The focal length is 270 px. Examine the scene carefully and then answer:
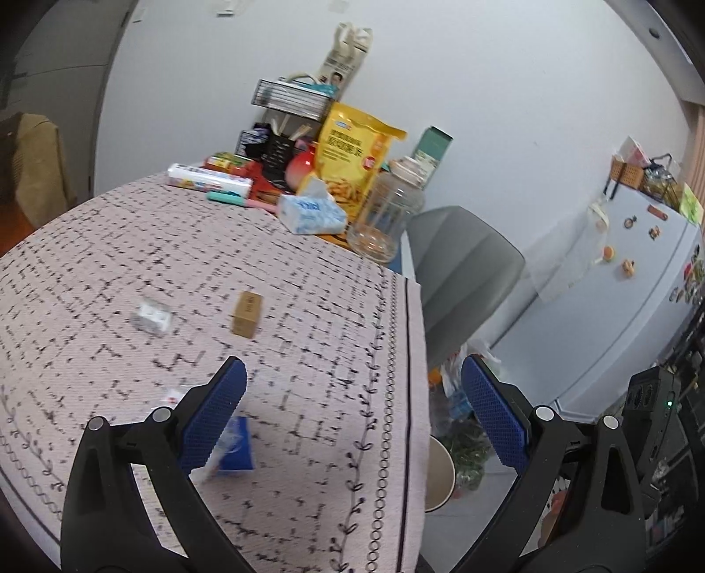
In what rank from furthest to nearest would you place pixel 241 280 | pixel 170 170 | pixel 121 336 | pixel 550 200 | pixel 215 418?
pixel 550 200 > pixel 170 170 > pixel 241 280 > pixel 121 336 > pixel 215 418

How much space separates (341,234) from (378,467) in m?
0.497

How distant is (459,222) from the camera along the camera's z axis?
34.56 inches

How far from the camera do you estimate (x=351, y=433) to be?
0.255 m

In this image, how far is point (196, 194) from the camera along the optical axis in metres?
0.495

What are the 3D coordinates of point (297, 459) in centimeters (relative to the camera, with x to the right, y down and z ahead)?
(-5.1, 16.4, 20.8)

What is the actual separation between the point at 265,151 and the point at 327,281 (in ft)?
1.998

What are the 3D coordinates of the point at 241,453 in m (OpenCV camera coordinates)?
(-0.090, 0.138, 0.174)

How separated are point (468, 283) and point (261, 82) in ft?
3.059

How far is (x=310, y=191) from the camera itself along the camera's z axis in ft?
1.709

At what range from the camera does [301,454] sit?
214 mm

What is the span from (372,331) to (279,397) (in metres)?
0.189

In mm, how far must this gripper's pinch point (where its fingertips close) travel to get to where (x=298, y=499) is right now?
166

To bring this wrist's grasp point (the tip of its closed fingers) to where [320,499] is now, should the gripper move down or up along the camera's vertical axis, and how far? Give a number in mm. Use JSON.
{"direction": "down", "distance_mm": 158}

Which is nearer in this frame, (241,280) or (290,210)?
(241,280)

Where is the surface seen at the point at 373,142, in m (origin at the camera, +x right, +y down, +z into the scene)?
(0.056, -0.357, 0.626)

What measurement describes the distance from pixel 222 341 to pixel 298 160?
1.887 feet

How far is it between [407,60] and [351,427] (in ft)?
3.433

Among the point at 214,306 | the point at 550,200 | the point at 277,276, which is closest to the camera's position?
the point at 214,306

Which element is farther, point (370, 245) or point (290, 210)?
point (370, 245)

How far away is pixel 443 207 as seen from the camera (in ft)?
3.072

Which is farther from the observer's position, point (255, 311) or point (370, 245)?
point (370, 245)

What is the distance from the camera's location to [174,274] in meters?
0.311

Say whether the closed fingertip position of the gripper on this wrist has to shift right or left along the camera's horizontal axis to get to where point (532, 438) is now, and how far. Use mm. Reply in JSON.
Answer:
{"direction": "right", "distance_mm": 56}

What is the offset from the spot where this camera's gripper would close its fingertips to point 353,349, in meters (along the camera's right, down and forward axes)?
(0.002, 0.055, 0.227)

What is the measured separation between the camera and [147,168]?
100.8cm

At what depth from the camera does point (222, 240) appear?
416mm
